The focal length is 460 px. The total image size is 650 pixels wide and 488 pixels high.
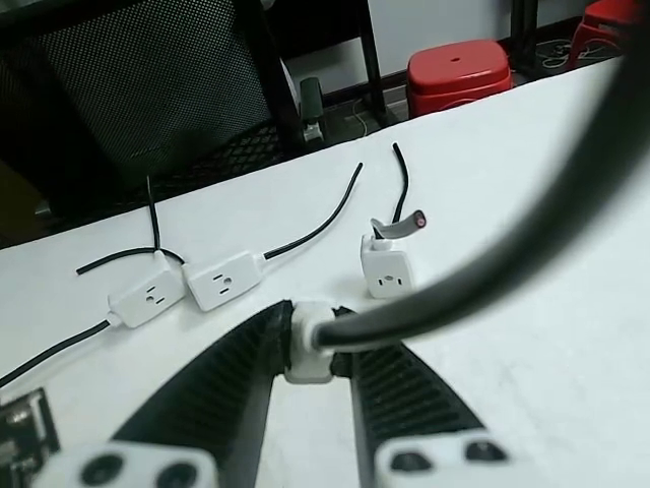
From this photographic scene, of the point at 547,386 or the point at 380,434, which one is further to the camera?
the point at 547,386

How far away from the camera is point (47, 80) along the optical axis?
0.560 m

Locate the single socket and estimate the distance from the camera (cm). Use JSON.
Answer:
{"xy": [386, 269], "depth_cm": 27.4}

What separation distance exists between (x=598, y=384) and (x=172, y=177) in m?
0.611

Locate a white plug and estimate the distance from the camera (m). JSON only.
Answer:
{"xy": [305, 355], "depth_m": 0.121}

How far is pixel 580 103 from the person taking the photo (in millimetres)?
398

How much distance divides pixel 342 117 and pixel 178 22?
1.193 meters

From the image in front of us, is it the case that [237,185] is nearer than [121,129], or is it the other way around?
[237,185]

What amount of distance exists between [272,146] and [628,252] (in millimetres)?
510

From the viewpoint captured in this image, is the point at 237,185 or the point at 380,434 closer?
the point at 380,434

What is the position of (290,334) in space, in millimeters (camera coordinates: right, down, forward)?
(-8, 26, 123)

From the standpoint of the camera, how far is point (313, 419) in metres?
0.249

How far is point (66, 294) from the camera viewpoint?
399mm

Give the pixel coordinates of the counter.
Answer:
[528, 202]

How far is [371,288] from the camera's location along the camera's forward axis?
290 millimetres

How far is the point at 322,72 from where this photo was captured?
1.667 metres

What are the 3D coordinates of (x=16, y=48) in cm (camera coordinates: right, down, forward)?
(-34.9, -21.8, 53.0)

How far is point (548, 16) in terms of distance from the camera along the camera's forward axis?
5.228 feet

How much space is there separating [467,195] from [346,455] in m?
0.208

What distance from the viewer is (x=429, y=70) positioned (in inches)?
43.21
